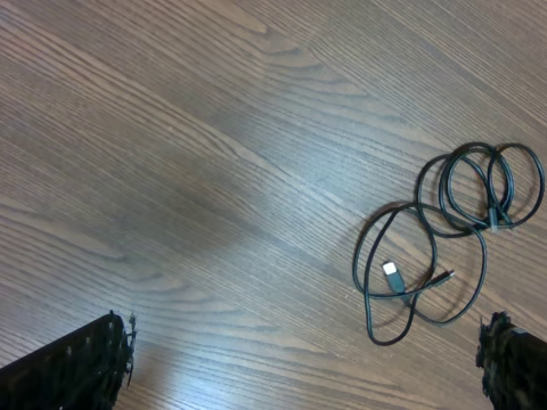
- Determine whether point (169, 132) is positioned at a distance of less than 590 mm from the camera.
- yes
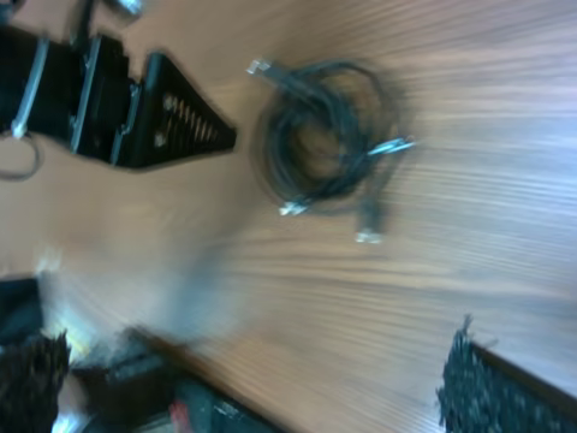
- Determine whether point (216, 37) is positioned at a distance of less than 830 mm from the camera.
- yes
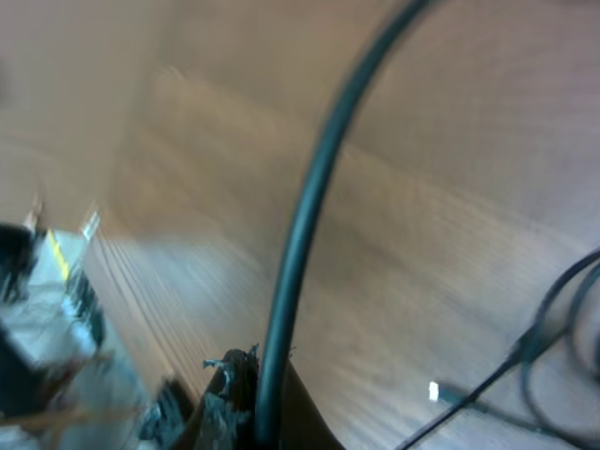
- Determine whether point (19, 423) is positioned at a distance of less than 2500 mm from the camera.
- yes
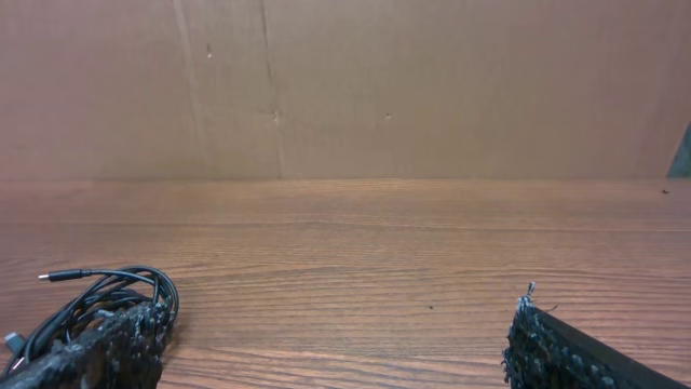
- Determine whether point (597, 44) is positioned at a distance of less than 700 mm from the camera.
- yes
